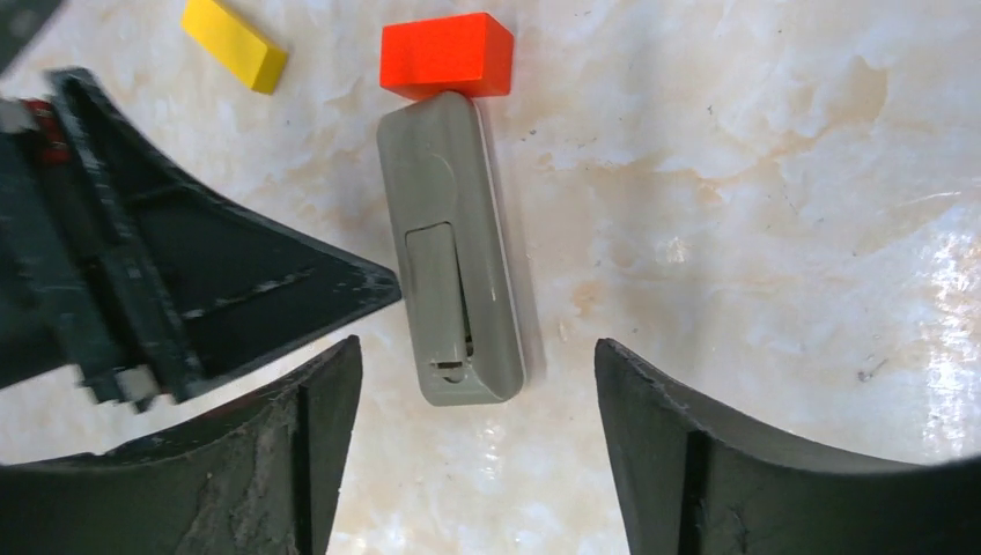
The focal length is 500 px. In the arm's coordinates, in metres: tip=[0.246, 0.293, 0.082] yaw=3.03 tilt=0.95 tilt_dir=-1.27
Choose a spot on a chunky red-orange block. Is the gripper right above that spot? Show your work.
Chunky red-orange block: at (448, 52)
Where the gripper would land: (559, 327)
Offset right in the image: about -0.035 m
Offset up in the image: about 0.109 m
Image right, in the arm's axes = (cos(yaw), sin(yaw)) = (cos(3.03), sin(3.03)) = (-0.994, 0.111)
Image up, in the arm's axes = (-sin(yaw), cos(yaw)) = (-0.111, -0.994)
Move = offset right * image right + offset up * image up = -0.035 * (-0.994, 0.111) + 0.109 * (-0.111, -0.994) = (0.023, -0.112) m
New position = tip + move = (0.246, 0.293) + (0.023, -0.112) = (0.269, 0.181) m
Distance to move = sqrt(0.023^2 + (-0.112)^2) = 0.114 m
Lined up (within 0.02 m)? 0.114 >= 0.02, so no
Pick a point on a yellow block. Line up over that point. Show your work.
Yellow block: at (246, 52)
Where the gripper would land: (559, 327)
Offset right in the image: about -0.168 m
Offset up in the image: about 0.138 m
Image right, in the arm's axes = (cos(yaw), sin(yaw)) = (cos(3.03), sin(3.03)) = (-0.994, 0.111)
Image up, in the arm's axes = (-sin(yaw), cos(yaw)) = (-0.111, -0.994)
Move = offset right * image right + offset up * image up = -0.168 * (-0.994, 0.111) + 0.138 * (-0.111, -0.994) = (0.152, -0.156) m
New position = tip + move = (0.246, 0.293) + (0.152, -0.156) = (0.398, 0.137) m
Distance to move = sqrt(0.152^2 + (-0.156)^2) = 0.218 m
Already lined up (within 0.02 m)? 0.218 >= 0.02, so no
